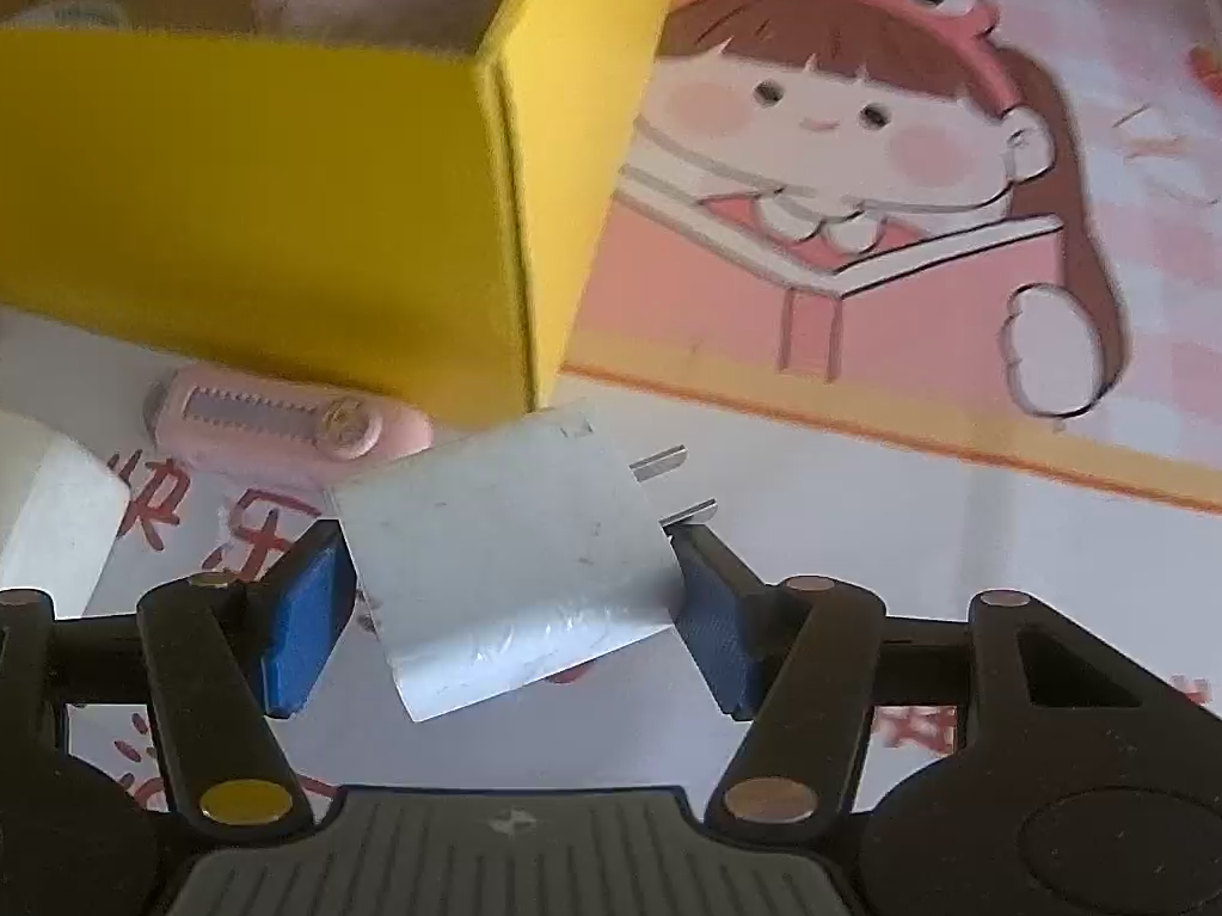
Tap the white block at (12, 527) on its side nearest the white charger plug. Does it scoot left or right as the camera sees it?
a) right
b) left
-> b) left
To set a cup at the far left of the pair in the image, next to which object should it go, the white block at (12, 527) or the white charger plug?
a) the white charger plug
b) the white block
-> b) the white block
